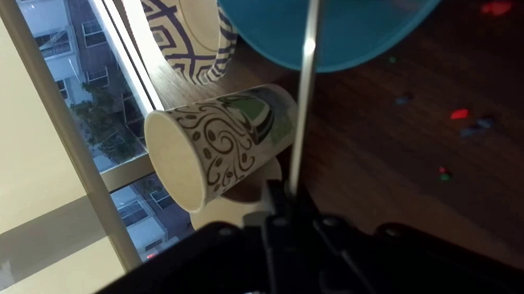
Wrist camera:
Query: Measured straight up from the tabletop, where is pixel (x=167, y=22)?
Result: 2.3 cm.
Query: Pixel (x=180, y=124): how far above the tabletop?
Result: 10.8 cm.
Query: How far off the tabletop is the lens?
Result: 22.3 cm.
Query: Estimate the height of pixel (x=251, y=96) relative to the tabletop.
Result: 3.4 cm.
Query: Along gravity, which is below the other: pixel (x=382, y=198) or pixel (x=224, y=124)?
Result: Pixel (x=382, y=198).
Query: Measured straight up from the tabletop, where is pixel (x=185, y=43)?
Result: 1.8 cm.
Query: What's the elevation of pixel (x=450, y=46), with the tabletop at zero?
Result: 0.0 cm.
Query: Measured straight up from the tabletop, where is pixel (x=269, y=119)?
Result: 3.5 cm.
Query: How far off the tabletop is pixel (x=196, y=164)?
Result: 11.1 cm.
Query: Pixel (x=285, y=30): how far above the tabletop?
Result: 4.1 cm.
